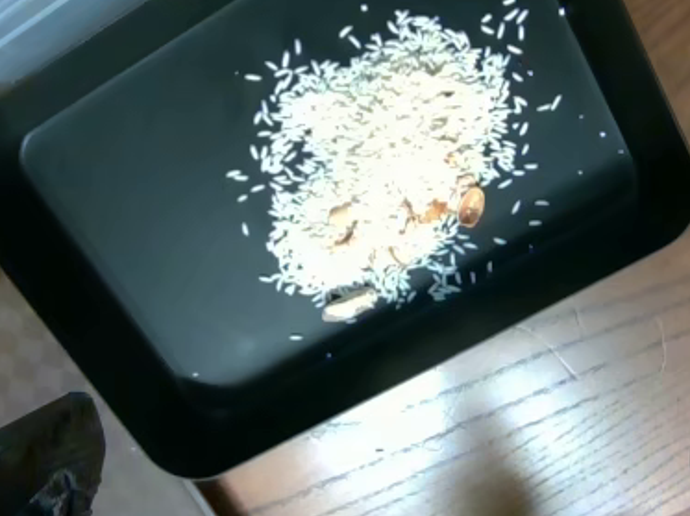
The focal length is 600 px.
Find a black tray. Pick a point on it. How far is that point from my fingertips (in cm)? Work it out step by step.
Where the fingertips would meet: pixel (389, 448), depth: about 9.5 cm
Black tray: pixel (86, 165), depth: about 27.6 cm
Forward = object depth - fingertip depth = 27.6 - 9.5 = 18.1 cm
Right of the fingertips: about -14.1 cm
Down from the fingertips: about -6.4 cm
Distance = sqrt(forward^2 + right^2 + down^2) = sqrt(18.1^2 + (-14.1)^2 + (-6.4)^2) = 23.8 cm
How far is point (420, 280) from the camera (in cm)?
29.1
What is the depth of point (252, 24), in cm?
26.0
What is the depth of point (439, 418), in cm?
31.4
